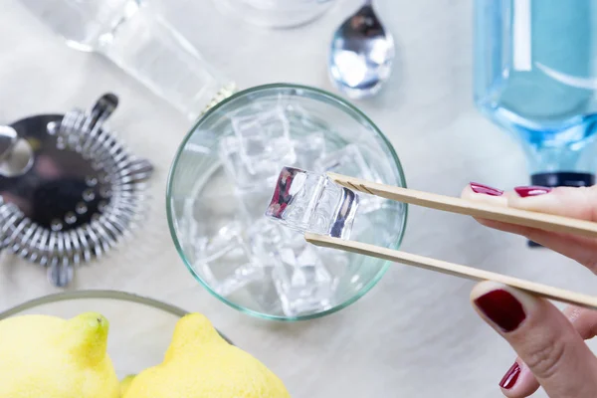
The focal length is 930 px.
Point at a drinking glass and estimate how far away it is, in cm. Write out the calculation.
Location: (248, 197)
Edge pixels: (266, 316), (292, 86)
Size in pixels = sqrt((292 - 266)^2 + (316 - 86)^2) = 231 px
Physical size: about 9.2 cm
Distance = focal length * physical size / size in pixels = 930 * 9.2 / 231 = 37.0 cm
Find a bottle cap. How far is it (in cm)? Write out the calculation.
Location: (560, 182)
Edge pixels: (528, 241), (589, 173)
Size in pixels = sqrt((589 - 528)^2 + (241 - 173)^2) = 91 px
Physical size: about 3.4 cm
Distance = focal length * physical size / size in pixels = 930 * 3.4 / 91 = 34.7 cm
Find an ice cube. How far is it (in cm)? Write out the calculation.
Location: (312, 203)
Edge pixels: (274, 191), (353, 217)
Size in pixels = sqrt((353 - 274)^2 + (217 - 191)^2) = 83 px
Physical size: about 2.6 cm
Distance = focal length * physical size / size in pixels = 930 * 2.6 / 83 = 29.1 cm
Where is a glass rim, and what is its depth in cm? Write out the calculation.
Location: (337, 102)
Edge pixels: (258, 87), (307, 319)
Size in pixels = sqrt((307 - 258)^2 + (319 - 87)^2) = 237 px
Physical size: about 8.9 cm
Distance = focal length * physical size / size in pixels = 930 * 8.9 / 237 = 34.9 cm
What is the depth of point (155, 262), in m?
0.37
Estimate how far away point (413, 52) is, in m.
0.38
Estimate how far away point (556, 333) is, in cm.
29.2
